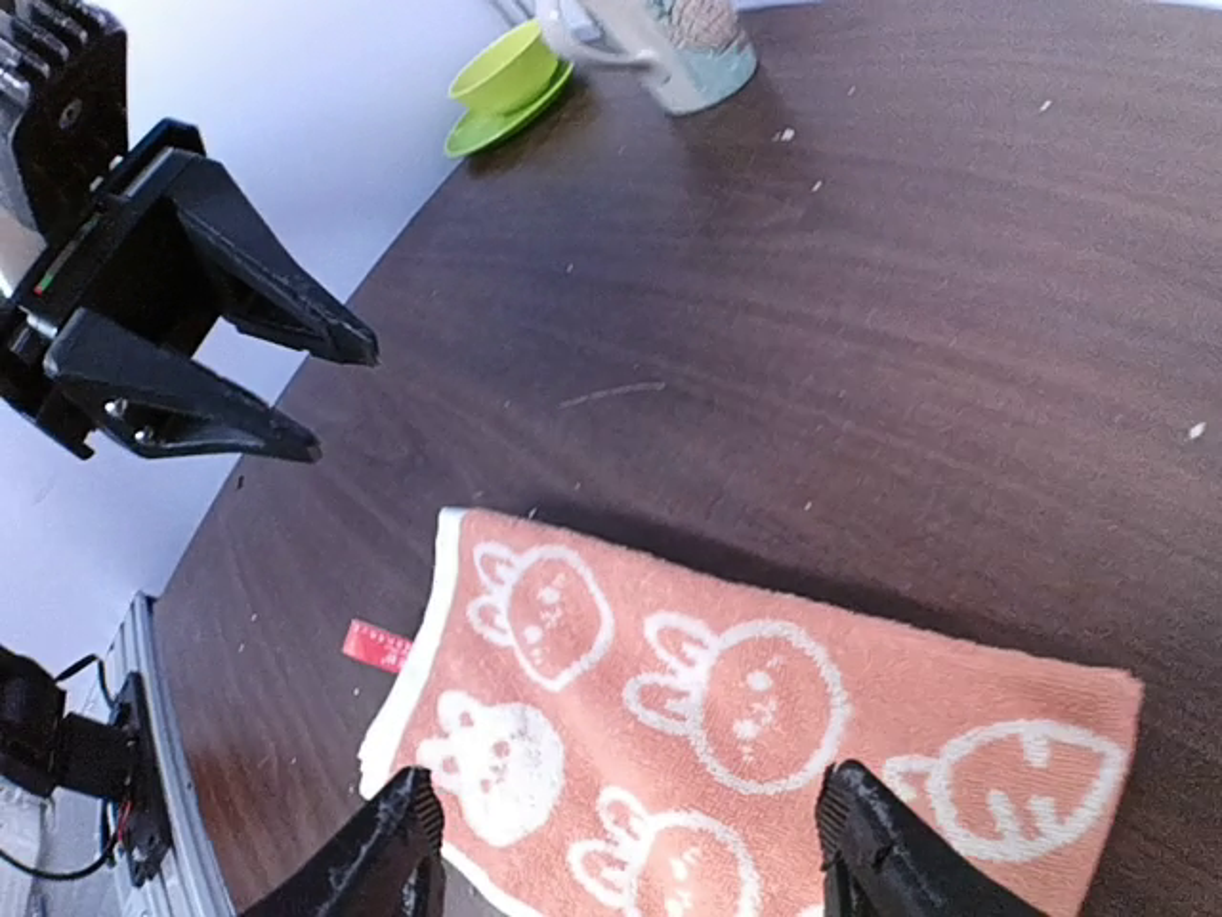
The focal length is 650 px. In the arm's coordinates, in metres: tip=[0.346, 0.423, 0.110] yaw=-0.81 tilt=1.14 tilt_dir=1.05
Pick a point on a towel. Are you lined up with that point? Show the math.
Towel: at (625, 721)
Spot straight below the gripper: (795, 820)
Offset right in the image ≈ -0.050 m
Offset up in the image ≈ 0.036 m
Image right, in the arm's axes = (cos(yaw), sin(yaw)) = (cos(-0.81), sin(-0.81)) = (0.689, -0.724)
Image up, in the arm's axes = (-sin(yaw), cos(yaw)) = (0.724, 0.689)
Move = offset right × image right + offset up × image up = -0.050 × (0.689, -0.724) + 0.036 × (0.724, 0.689) = (-0.008, 0.061) m
Target = tip + move = (0.346, 0.423) + (-0.008, 0.061) = (0.338, 0.484) m
Length of the move = √((-0.008)² + 0.061²) = 0.062 m
Lined up (within 0.02 m)? 0.062 ≥ 0.02, so no
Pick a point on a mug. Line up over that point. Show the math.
Mug: at (690, 48)
Spot straight below the gripper: (795, 820)
Offset right in the image ≈ 0.029 m (measured parallel to the ground, though from here the point appears left of the landing spot)
Offset up in the image ≈ 0.381 m
Image right, in the arm's axes = (cos(yaw), sin(yaw)) = (cos(-0.81), sin(-0.81)) = (0.689, -0.724)
Image up, in the arm's axes = (-sin(yaw), cos(yaw)) = (0.724, 0.689)
Move = offset right × image right + offset up × image up = 0.029 × (0.689, -0.724) + 0.381 × (0.724, 0.689) = (0.296, 0.242) m
Target = tip + move = (0.346, 0.423) + (0.296, 0.242) = (0.642, 0.665) m
Length of the move = √(0.296² + 0.242²) = 0.382 m
Lined up to begin with (within 0.02 m)? 0.382 ≥ 0.02, so no
